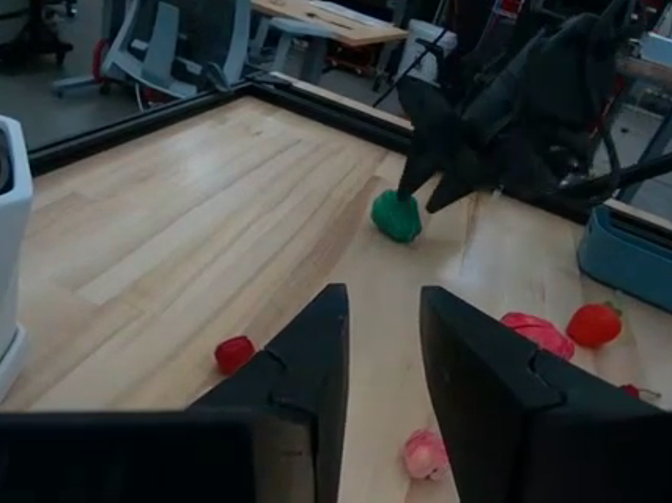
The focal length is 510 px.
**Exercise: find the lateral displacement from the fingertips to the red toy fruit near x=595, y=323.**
Probably 22.4 centimeters to the right.

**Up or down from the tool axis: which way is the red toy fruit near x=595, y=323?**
Move down.

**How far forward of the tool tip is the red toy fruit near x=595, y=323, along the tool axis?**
About 31.1 centimeters, forward only.

